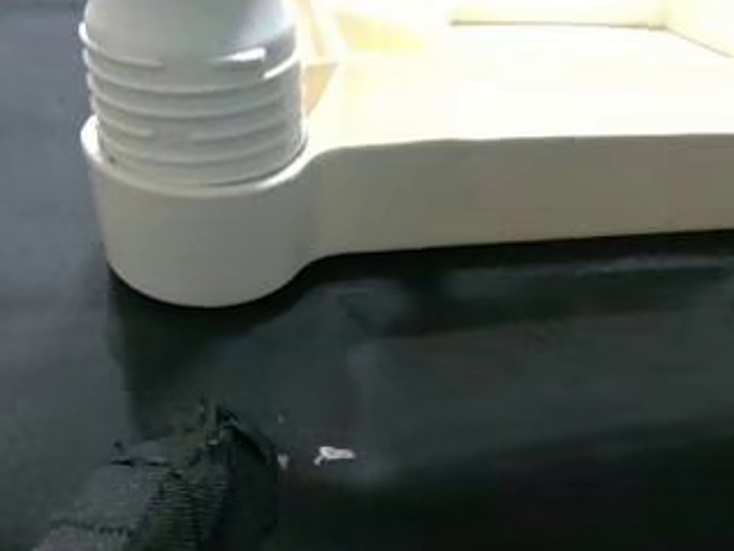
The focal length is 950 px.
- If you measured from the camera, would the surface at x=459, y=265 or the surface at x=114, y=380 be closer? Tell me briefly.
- Going with the surface at x=114, y=380.
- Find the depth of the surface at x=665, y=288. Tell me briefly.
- 265 mm from the camera.
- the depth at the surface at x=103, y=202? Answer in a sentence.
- It's about 239 mm away.
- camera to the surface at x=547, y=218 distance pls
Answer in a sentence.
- The surface at x=547, y=218 sits about 273 mm away.
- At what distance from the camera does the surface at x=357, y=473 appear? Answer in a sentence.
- The camera is 211 mm from the surface at x=357, y=473.
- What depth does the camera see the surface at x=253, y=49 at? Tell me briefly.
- Around 219 mm.
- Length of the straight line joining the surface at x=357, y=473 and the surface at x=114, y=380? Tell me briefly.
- Best guess: 64 mm.
